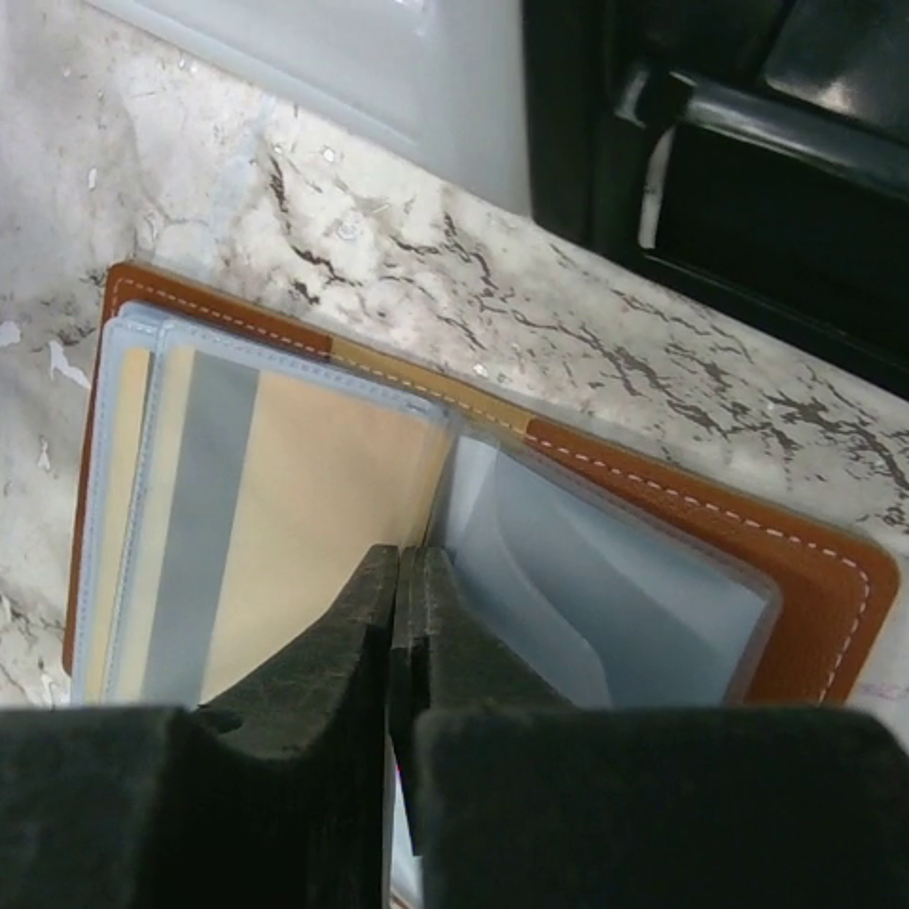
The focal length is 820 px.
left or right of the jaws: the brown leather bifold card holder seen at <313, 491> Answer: left
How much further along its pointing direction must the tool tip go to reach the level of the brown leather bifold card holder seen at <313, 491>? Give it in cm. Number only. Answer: 1.3
